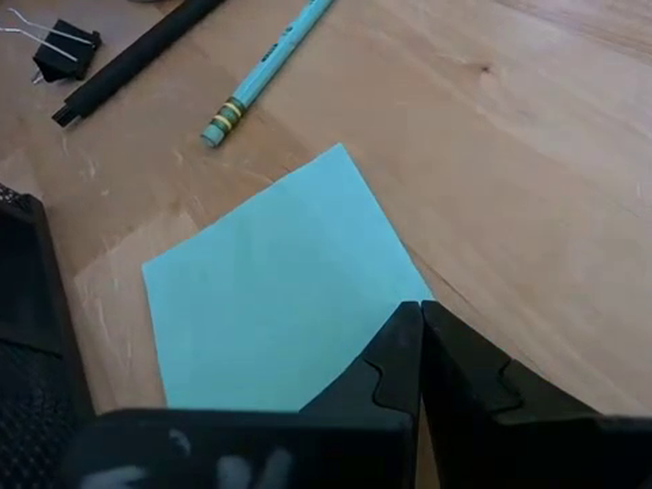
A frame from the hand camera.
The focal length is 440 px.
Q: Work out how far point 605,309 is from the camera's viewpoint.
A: 99 millimetres.
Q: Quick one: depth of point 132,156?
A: 190 millimetres.
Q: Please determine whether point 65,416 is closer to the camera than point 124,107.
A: Yes.
